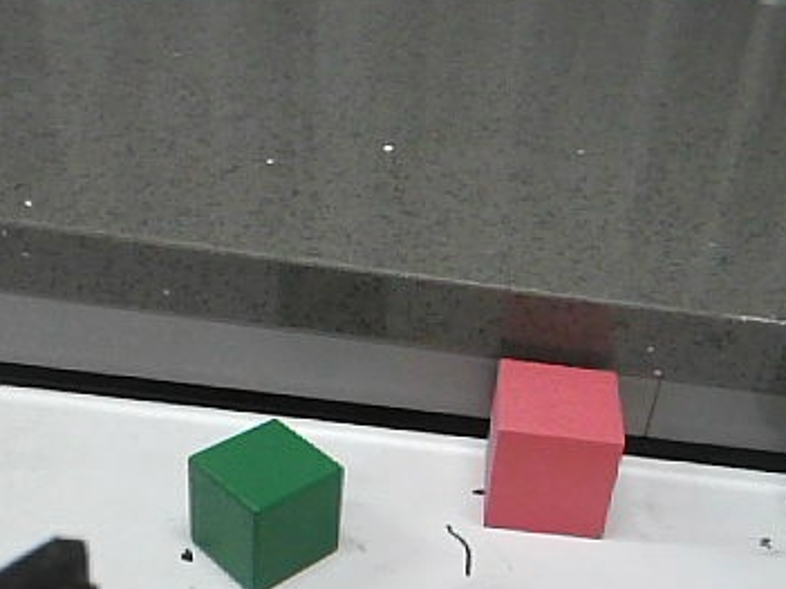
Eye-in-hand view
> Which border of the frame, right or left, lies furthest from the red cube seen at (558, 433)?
left
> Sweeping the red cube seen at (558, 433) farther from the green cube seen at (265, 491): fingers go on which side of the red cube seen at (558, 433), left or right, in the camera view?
left
